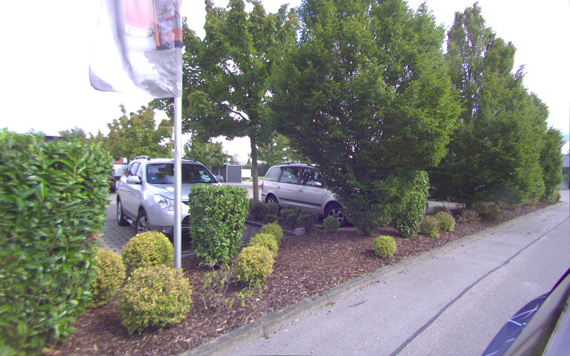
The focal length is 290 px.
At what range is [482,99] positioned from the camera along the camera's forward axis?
891cm

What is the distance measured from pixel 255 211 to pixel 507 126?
7.43 metres

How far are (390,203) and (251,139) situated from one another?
16.0 ft

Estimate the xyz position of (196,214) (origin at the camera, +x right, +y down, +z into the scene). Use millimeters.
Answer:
(-1232, 565, 4278)

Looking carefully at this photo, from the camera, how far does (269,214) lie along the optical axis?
9.10 meters

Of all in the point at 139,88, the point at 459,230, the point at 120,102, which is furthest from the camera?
the point at 120,102

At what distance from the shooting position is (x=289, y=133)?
18.6ft

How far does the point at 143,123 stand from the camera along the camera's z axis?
57.9 ft

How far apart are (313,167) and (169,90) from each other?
2.95 m

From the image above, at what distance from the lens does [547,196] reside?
15484 mm

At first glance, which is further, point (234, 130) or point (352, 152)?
point (234, 130)

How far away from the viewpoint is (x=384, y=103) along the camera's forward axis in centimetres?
442

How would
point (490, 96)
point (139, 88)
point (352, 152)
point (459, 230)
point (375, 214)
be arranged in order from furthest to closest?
point (490, 96) > point (459, 230) > point (375, 214) > point (352, 152) > point (139, 88)

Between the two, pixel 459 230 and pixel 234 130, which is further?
pixel 234 130

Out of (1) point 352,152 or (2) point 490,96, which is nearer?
(1) point 352,152

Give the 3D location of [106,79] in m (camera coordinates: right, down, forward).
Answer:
(-2.10, -1.10, 3.54)

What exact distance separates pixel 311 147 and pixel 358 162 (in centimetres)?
114

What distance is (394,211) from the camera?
577 centimetres

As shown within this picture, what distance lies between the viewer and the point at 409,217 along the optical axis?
6082 mm

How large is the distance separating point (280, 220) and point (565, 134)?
1643 centimetres

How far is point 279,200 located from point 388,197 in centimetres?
485

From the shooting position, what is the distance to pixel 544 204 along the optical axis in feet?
45.4

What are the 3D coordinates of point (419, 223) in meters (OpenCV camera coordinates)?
(3.00, 1.02, 6.38)
